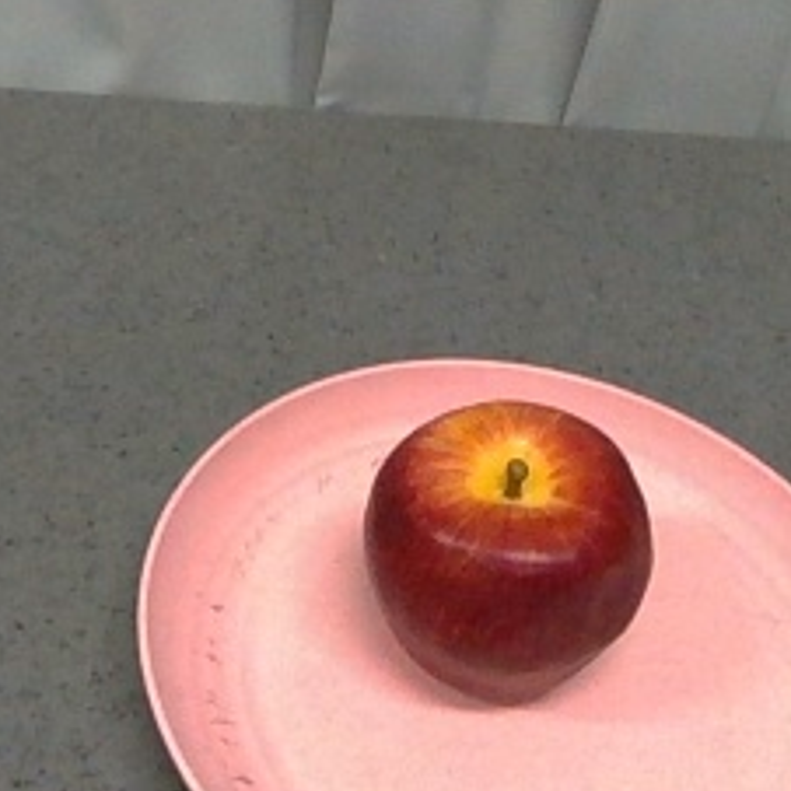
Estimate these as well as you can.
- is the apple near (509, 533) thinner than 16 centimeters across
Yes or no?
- yes
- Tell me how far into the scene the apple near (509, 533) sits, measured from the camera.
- From the viewpoint of this photo, the apple near (509, 533) is 0.372 meters away.
